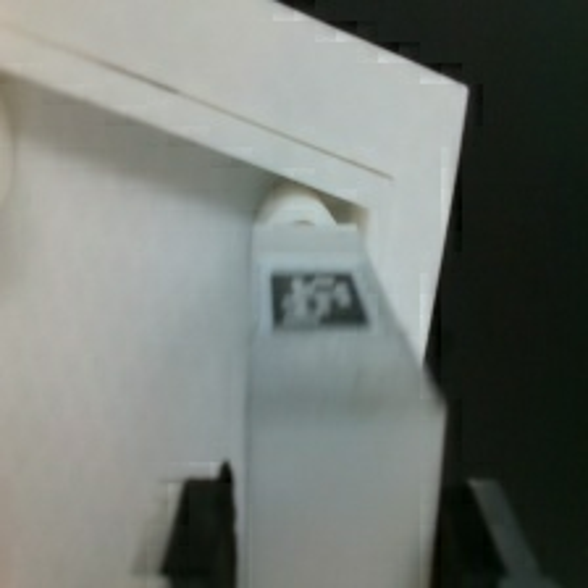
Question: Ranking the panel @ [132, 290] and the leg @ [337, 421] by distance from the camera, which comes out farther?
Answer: panel

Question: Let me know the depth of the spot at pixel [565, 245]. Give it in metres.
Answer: 0.175

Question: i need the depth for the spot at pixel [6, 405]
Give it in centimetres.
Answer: 15.7

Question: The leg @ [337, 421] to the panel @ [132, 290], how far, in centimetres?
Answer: 11.4

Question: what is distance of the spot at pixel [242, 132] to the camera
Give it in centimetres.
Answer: 12.6

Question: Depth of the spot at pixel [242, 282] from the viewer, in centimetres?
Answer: 15.9

